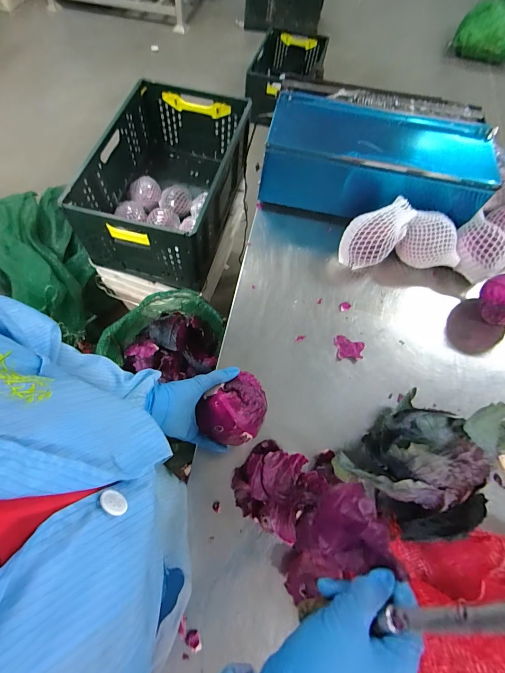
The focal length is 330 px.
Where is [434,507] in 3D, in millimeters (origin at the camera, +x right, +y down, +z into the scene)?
(275, 260, 557)

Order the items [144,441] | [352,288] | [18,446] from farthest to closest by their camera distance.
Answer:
1. [352,288]
2. [144,441]
3. [18,446]

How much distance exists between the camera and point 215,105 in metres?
1.13

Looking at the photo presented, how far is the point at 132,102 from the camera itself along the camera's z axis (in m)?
1.04

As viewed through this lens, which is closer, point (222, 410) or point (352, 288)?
point (222, 410)

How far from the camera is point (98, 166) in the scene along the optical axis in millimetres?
998

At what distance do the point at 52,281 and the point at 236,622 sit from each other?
100.2cm

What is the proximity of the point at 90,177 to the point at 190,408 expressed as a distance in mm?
890

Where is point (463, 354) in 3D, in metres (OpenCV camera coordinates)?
(0.445, 0.033, 0.761)

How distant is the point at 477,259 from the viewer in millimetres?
779

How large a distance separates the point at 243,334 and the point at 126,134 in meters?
0.91

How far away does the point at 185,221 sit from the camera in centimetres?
111.3

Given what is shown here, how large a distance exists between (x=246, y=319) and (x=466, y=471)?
44.5 centimetres

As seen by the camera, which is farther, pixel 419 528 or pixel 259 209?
pixel 259 209

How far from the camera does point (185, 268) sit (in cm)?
99.9

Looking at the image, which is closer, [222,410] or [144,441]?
[144,441]

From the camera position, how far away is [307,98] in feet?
2.64

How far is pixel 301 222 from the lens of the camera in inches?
33.83

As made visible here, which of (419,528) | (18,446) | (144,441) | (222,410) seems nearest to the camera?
(18,446)

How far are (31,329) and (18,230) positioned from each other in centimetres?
121.8

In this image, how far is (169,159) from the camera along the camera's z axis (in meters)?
1.40

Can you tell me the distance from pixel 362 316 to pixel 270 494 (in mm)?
418

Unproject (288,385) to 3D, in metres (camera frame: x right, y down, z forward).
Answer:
(0.069, 0.096, 0.693)
